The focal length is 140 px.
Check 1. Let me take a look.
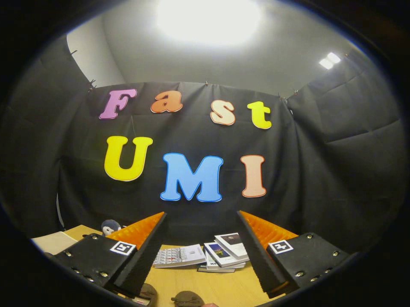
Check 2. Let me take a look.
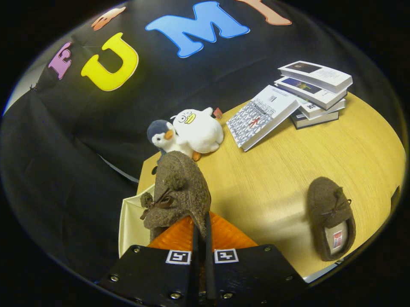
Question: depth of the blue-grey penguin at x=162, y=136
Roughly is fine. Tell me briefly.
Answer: 44 centimetres from the camera.

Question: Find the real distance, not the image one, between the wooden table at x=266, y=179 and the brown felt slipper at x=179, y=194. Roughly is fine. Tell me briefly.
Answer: ~28 centimetres

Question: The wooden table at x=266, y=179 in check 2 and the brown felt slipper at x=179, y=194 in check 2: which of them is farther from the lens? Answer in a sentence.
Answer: That's the wooden table.

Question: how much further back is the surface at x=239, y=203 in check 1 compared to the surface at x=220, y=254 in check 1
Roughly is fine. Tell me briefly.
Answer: 31 centimetres farther.

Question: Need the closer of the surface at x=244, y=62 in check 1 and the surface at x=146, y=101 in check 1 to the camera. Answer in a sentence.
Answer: The surface at x=146, y=101 in check 1 is closer.

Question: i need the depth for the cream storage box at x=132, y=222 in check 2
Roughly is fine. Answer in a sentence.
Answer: It's about 31 centimetres away.

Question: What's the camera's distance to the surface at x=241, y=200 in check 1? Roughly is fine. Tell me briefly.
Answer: Around 76 centimetres.

